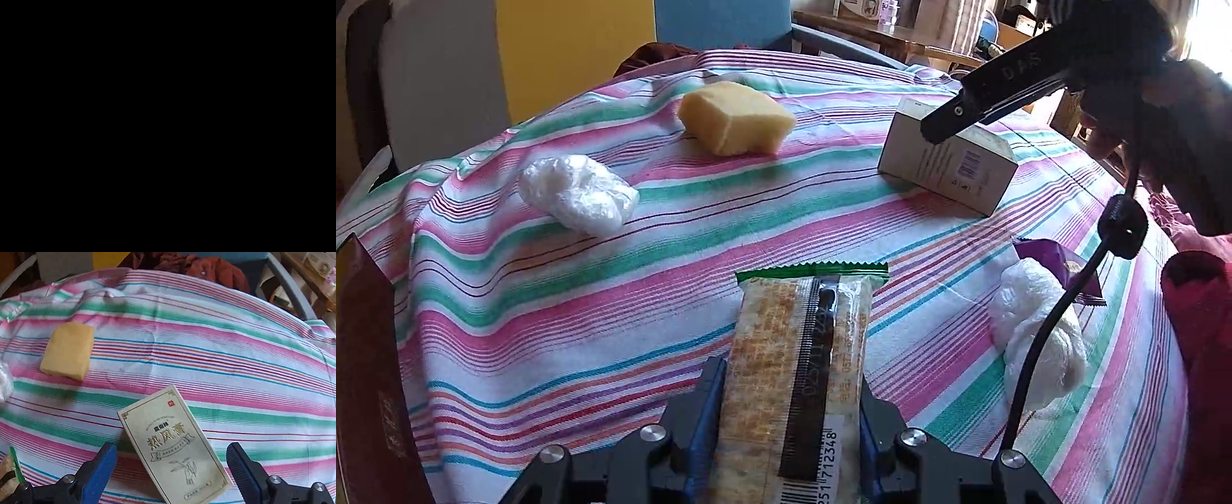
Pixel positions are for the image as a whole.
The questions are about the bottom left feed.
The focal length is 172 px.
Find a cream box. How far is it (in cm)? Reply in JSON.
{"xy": [175, 450], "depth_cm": 11.9}
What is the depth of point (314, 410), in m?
0.196
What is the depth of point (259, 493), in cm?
6.6
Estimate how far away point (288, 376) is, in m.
0.213
